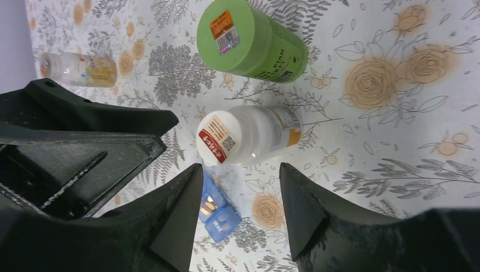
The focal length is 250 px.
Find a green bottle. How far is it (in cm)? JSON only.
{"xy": [249, 47], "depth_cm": 15.6}
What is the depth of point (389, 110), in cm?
20.8
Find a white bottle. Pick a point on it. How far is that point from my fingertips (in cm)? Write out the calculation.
Where the fingertips would meet: at (240, 169), depth ≈ 14.9 cm
White bottle: at (247, 133), depth ≈ 17.2 cm
Forward = object depth − fingertip depth = 17.2 − 14.9 = 2.3 cm
Right of the fingertips ≈ 0.5 cm
Down from the fingertips ≈ -2.2 cm
Straight-line distance = √(forward² + right² + down²) = √(2.3² + 0.5² + (-2.2)²) = 3.2 cm
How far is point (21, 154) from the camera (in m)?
0.147
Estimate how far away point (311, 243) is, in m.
0.083
